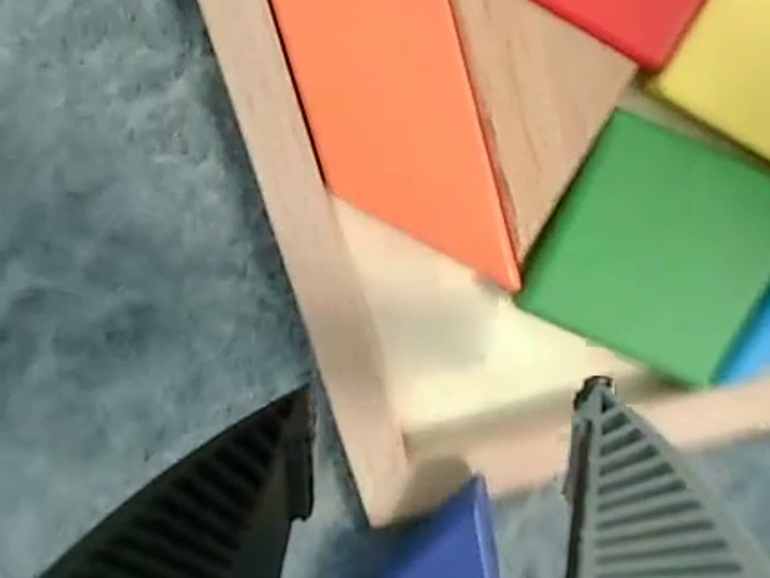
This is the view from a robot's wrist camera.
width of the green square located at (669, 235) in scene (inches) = 1.4
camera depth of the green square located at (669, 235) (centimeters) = 13.1
